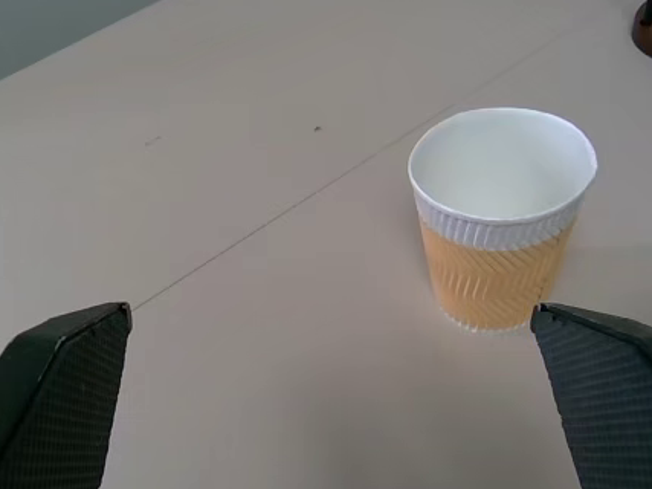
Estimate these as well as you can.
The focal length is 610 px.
Input: Given the spot at (277, 242) and the spot at (632, 23), return the one closer to the camera.
Output: spot at (277, 242)
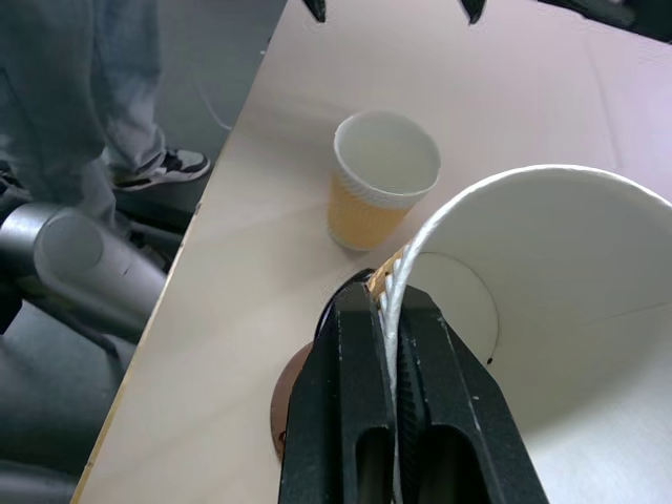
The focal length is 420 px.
Input: Given the spot at (479, 270) and the spot at (597, 437), return the one closer to the camera.
Output: spot at (597, 437)
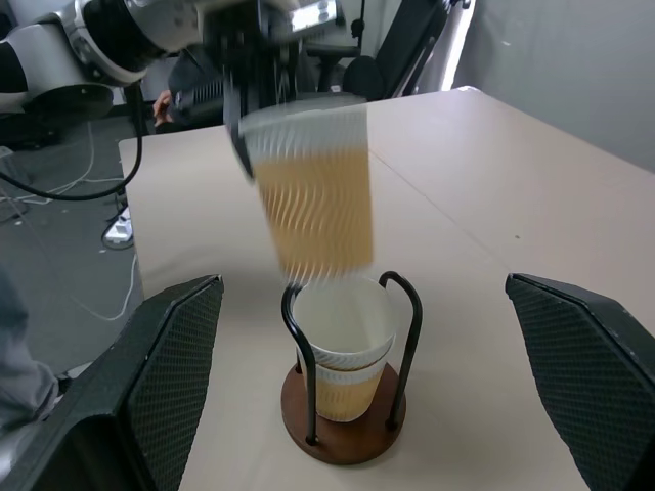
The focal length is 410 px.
Input: Given the spot at (197, 387) and the spot at (348, 242), return the one closer to the camera.
Output: spot at (197, 387)
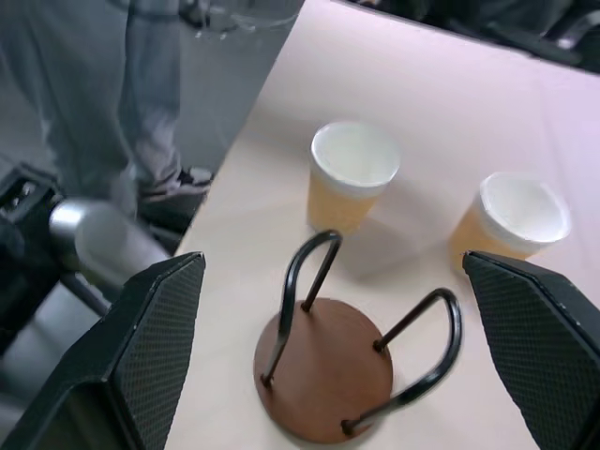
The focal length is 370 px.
Input: Given the spot at (561, 405) and the spot at (46, 115), return the one closer to the camera.
Output: spot at (561, 405)
